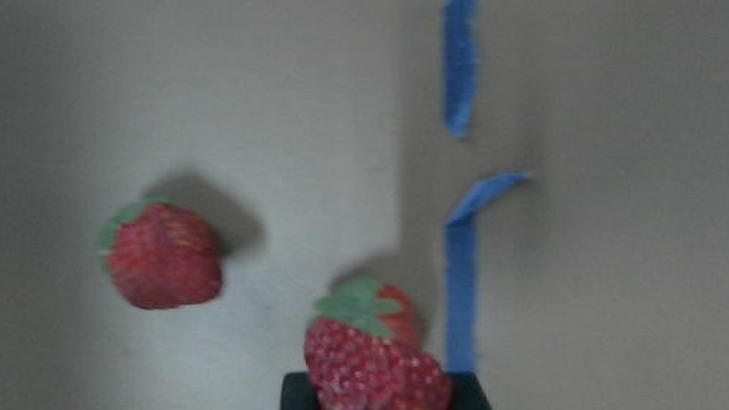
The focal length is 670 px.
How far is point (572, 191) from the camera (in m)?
0.195
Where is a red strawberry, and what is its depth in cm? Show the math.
Position in the image: (159, 250)
Opposite edges: (104, 263), (217, 243)
Apparent span = sqrt((217 - 104)^2 + (263 - 243)^2) = 115 px
Actual span ≈ 3.1 cm
Distance = focal length * actual span / apparent span = 670 * 3.1 / 115 = 18.1 cm
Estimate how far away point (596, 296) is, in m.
0.199
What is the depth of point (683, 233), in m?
0.194
